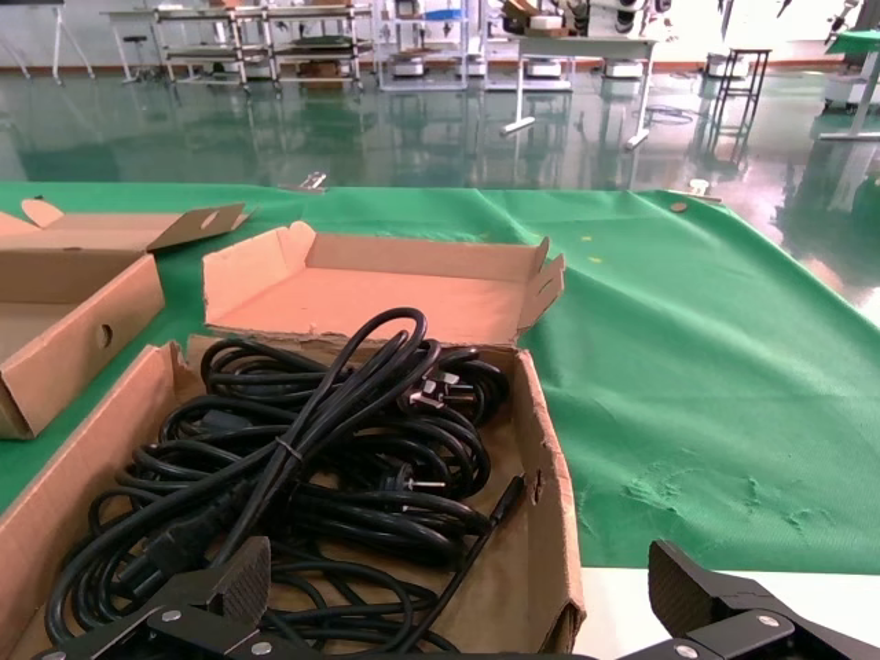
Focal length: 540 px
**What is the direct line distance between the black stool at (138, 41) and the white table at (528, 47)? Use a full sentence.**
The straight-line distance between the black stool at (138, 41) and the white table at (528, 47) is 4134mm.

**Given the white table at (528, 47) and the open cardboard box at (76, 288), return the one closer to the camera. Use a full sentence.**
In the comparison between the white table at (528, 47) and the open cardboard box at (76, 288), the closer to the camera is the open cardboard box.

